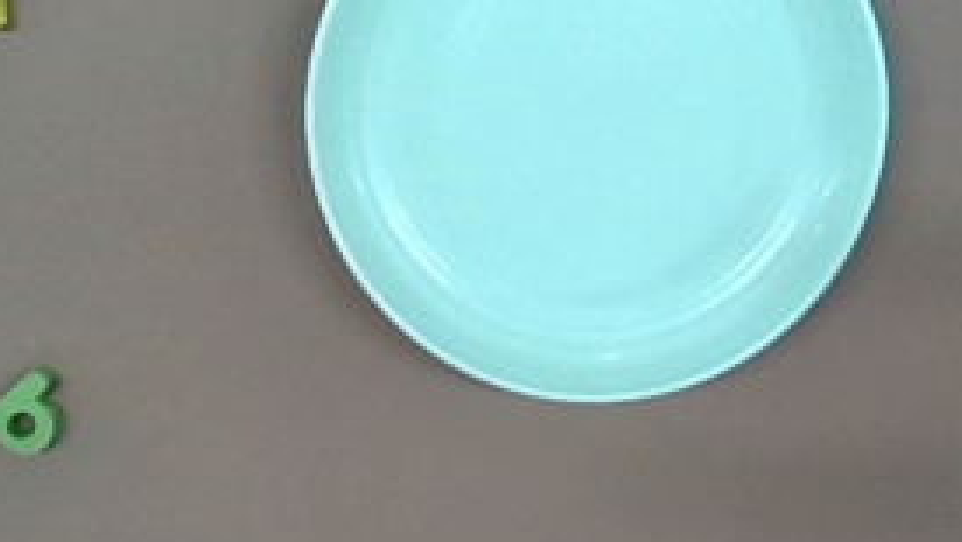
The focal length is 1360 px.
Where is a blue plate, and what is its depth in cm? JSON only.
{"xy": [596, 85], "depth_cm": 47.7}
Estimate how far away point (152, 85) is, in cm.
48.1
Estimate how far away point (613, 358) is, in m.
0.498
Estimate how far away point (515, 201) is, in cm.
48.9
